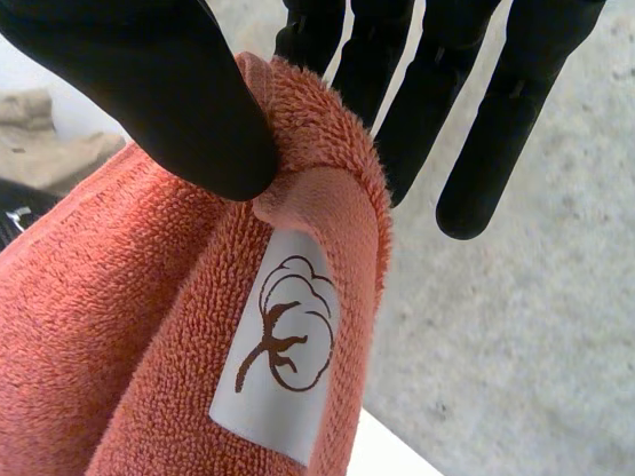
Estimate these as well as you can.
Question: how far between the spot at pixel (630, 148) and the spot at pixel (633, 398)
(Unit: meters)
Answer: 0.300

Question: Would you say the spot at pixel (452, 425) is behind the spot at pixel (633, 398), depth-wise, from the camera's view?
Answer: Yes.

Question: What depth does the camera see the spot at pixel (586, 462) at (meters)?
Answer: 0.553

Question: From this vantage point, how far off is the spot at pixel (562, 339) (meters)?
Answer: 0.568

